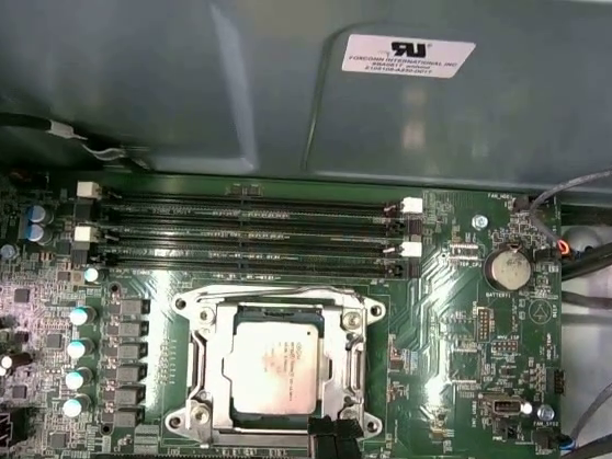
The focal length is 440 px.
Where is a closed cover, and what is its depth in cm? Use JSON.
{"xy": [211, 355], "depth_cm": 20.1}
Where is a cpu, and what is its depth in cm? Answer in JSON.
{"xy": [275, 365], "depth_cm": 20.1}
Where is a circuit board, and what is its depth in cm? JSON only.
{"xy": [472, 363], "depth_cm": 21.5}
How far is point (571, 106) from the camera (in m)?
0.130
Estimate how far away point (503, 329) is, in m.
0.217
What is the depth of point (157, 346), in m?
0.206
